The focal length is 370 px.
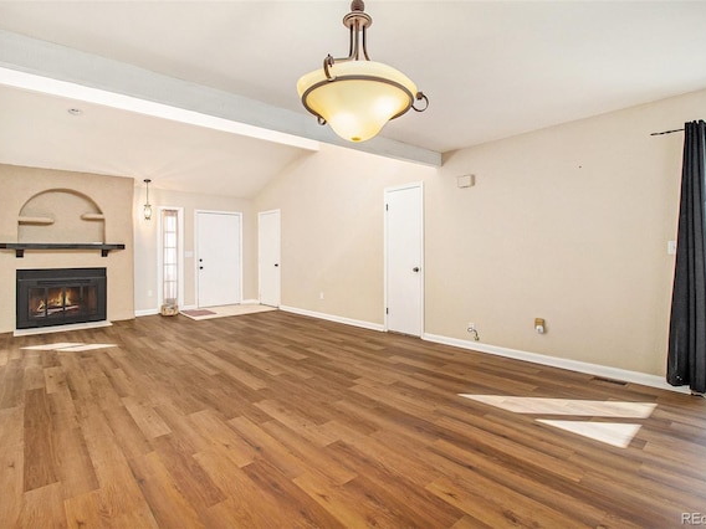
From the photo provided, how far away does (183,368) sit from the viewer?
12.9 feet

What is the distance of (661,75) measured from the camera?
2661mm

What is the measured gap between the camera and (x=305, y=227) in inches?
281

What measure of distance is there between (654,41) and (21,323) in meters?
8.13

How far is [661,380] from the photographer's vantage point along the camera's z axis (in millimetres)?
3140

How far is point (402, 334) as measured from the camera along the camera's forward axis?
209 inches

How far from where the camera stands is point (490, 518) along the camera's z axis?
1651 mm

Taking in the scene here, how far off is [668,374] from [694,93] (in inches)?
93.0

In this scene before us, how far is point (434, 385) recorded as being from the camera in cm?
331

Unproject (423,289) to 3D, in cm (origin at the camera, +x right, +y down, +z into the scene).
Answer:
(97, 35, 503)

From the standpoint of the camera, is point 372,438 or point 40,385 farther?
point 40,385

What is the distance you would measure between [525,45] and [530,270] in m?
2.41

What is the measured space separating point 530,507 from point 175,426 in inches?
88.8

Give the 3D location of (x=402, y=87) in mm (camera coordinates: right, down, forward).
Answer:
(200, -714, 1476)

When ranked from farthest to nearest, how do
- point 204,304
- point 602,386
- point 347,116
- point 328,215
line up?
point 204,304
point 328,215
point 602,386
point 347,116

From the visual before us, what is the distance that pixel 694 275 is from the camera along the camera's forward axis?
288 centimetres

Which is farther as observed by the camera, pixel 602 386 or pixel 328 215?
pixel 328 215

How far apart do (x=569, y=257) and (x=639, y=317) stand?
2.61ft

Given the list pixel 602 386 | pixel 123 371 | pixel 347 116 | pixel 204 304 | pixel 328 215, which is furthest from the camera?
pixel 204 304

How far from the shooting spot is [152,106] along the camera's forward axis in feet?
15.7

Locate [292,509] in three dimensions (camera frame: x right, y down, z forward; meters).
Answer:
(-0.28, 1.16, 1.74)

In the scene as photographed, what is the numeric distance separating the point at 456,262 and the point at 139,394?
3657mm
